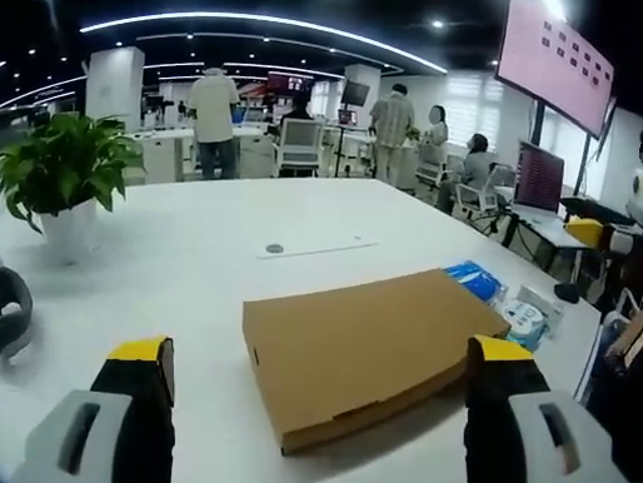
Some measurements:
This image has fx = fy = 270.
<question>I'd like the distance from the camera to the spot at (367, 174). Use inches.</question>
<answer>161.5 in, roughly.</answer>
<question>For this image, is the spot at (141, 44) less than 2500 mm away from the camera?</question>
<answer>no</answer>
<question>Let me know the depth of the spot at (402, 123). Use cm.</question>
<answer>Maybe 320.6 cm.</answer>
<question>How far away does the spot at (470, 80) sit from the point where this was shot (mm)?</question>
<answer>3997 mm or so.</answer>
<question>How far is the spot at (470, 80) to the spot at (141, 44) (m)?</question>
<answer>I'd say 6.864 m.</answer>
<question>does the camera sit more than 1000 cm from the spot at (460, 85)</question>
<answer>no</answer>
